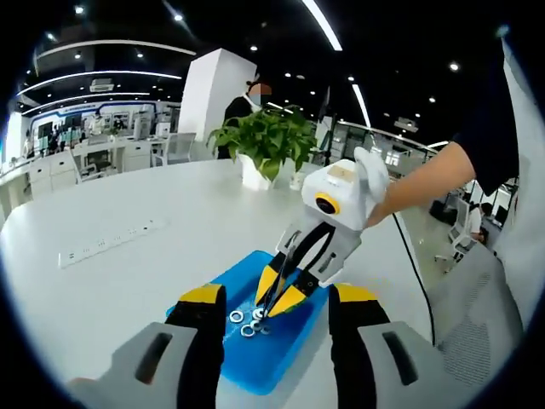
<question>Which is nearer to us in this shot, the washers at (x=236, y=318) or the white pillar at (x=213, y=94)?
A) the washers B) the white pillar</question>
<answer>A) the washers</answer>
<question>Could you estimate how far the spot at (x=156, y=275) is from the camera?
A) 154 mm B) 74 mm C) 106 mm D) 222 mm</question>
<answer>D) 222 mm</answer>
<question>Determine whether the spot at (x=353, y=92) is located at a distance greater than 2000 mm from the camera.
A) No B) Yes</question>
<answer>B) Yes</answer>
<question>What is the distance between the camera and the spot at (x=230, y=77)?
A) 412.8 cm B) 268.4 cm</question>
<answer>B) 268.4 cm</answer>
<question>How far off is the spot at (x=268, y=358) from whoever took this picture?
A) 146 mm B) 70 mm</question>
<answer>A) 146 mm</answer>
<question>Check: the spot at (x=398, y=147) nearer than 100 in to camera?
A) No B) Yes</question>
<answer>A) No</answer>
